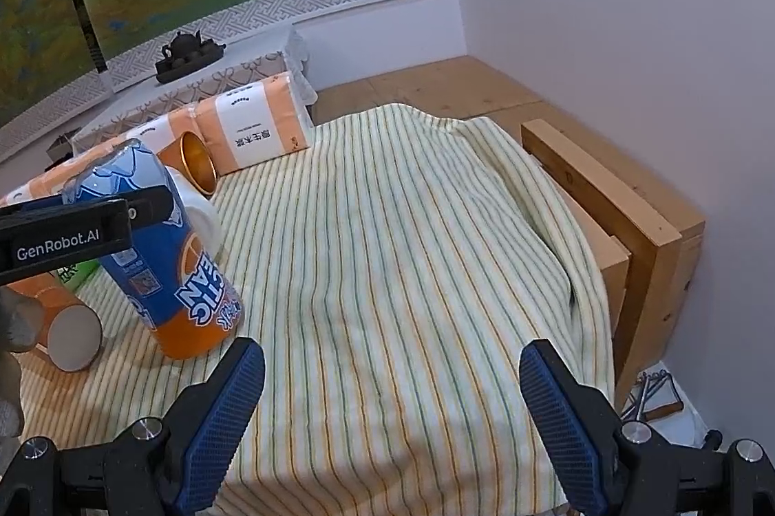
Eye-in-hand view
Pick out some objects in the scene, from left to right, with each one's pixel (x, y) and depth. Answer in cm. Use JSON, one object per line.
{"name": "orange cylindrical container", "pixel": [70, 336], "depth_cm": 23.0}
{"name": "black teapot", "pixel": [186, 54], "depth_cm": 116.9}
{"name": "gold cup", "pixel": [188, 155], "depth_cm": 41.4}

